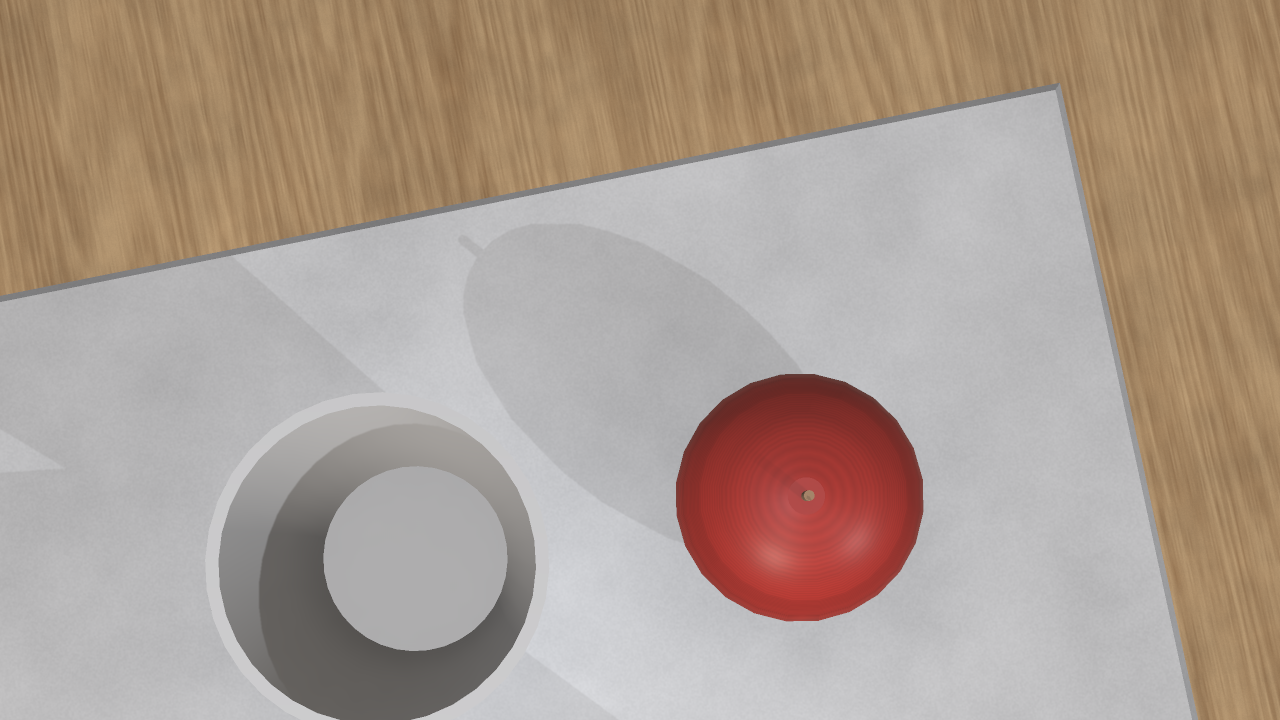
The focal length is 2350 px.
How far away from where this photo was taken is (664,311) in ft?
2.056

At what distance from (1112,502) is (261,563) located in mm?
224

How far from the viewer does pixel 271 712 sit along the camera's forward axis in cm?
62.0

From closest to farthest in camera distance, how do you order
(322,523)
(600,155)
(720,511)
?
(720,511) < (322,523) < (600,155)

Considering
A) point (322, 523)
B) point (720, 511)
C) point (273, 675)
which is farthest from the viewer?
point (322, 523)

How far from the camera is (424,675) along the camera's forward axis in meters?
0.581

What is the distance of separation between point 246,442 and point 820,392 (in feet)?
0.513

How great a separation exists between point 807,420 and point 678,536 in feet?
0.222

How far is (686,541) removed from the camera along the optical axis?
58.8 centimetres

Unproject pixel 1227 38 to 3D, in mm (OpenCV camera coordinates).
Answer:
(366, -200, 1465)

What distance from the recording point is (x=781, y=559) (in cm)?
56.8

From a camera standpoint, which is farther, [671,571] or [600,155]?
[600,155]

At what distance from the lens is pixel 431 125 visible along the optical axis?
146.4 cm

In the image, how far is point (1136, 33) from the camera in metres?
1.466

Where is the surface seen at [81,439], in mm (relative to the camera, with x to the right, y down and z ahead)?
(-148, 21, 625)

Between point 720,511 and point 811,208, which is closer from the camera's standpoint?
point 720,511

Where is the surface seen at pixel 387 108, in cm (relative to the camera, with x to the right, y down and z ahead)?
(-15.7, -15.7, 146.4)

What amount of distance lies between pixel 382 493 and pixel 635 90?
871 millimetres

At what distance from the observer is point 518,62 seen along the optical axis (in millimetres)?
1466

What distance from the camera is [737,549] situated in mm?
571

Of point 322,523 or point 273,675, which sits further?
point 322,523

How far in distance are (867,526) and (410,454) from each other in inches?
4.70

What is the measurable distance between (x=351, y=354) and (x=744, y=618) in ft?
0.412
